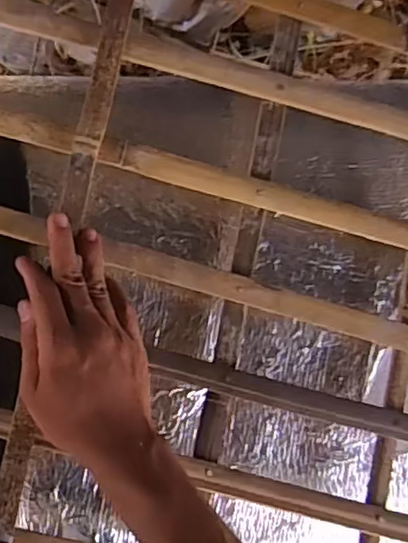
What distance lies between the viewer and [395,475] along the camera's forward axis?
0.571m

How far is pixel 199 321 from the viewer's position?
51.9 cm

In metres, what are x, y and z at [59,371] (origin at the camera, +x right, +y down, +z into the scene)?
(-0.098, 0.068, 0.396)

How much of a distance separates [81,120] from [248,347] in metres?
0.236

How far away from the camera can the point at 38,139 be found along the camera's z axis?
47.0cm

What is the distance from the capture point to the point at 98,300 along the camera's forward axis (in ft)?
1.459

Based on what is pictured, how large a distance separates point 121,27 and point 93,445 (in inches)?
12.97

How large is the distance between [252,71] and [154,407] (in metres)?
0.292

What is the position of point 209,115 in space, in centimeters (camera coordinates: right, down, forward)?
(0.1, -14.1, 57.3)

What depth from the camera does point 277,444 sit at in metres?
0.532

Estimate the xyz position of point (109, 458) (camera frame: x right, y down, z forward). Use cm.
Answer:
(-6.4, 12.5, 39.2)

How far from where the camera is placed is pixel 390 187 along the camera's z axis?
1.971 ft

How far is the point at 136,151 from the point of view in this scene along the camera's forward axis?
1.623ft

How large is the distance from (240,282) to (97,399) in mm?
164

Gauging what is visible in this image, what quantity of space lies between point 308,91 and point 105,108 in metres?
0.175

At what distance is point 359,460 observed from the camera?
1.807ft

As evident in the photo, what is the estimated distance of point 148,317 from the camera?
0.501m

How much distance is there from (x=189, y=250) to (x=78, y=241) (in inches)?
4.10
